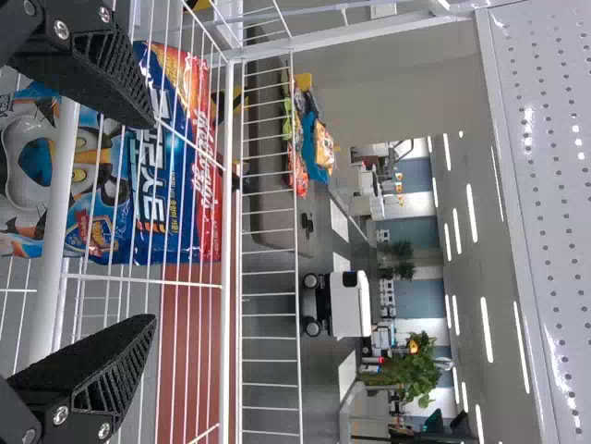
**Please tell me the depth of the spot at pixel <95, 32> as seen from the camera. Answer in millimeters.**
107

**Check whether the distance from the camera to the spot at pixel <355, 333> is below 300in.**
yep

